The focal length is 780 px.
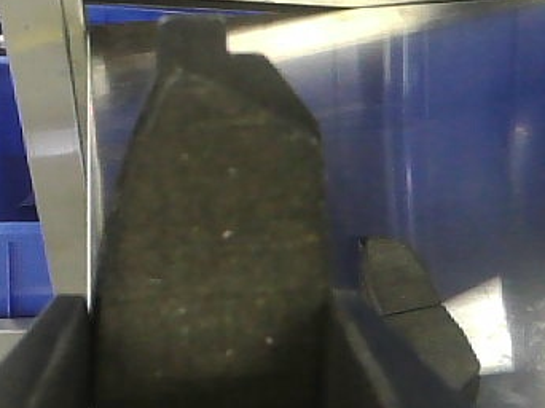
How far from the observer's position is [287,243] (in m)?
0.110

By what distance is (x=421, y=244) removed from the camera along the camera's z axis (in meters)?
0.457

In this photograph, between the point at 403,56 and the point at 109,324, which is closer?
the point at 109,324

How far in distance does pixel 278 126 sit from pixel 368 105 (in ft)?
1.479

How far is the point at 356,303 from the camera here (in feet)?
0.373

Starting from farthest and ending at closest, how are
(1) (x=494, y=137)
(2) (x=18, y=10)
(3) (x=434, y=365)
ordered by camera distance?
(2) (x=18, y=10) → (1) (x=494, y=137) → (3) (x=434, y=365)

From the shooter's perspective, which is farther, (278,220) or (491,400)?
(491,400)

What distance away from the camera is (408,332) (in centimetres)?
39.5

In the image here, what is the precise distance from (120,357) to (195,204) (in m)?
0.023

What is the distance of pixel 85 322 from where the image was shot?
111mm

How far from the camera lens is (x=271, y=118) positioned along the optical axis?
111 mm

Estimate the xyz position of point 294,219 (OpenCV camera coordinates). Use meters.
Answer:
(0.003, 0.002, 0.111)

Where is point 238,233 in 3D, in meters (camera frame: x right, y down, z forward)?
(-0.005, 0.004, 0.109)

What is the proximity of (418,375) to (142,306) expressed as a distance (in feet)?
0.120

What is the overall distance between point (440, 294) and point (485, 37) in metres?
0.283

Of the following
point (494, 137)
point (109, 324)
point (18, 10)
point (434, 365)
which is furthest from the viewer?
point (18, 10)

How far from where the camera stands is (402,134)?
1.746ft

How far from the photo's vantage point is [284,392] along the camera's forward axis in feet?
0.371

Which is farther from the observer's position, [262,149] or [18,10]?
[18,10]

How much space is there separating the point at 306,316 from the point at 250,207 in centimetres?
1.7

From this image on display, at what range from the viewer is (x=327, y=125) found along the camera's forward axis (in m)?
0.534

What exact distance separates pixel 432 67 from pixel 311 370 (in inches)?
20.20

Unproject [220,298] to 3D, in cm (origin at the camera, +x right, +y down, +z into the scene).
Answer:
(-0.7, 1.3, 10.8)
